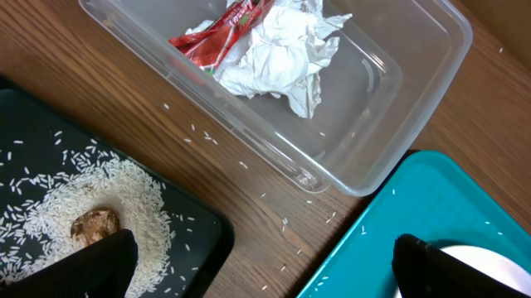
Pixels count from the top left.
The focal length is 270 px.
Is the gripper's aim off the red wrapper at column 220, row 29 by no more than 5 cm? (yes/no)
no
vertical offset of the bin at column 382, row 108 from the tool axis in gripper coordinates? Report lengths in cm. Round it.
down by 2 cm
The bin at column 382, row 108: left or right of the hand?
right
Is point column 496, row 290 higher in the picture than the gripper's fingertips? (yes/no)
no
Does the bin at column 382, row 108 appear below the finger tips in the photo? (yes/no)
no
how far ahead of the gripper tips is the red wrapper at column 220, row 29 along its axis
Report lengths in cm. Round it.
19 cm
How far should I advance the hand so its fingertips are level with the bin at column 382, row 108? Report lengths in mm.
231 mm
